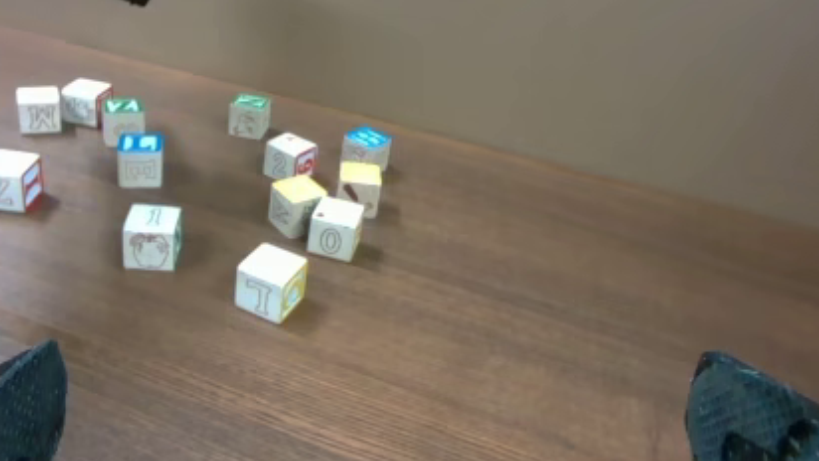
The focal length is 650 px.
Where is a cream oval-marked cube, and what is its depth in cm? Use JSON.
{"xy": [271, 283], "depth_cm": 35.5}
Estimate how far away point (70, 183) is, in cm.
46.3
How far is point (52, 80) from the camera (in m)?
0.619
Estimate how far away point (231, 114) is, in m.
0.569
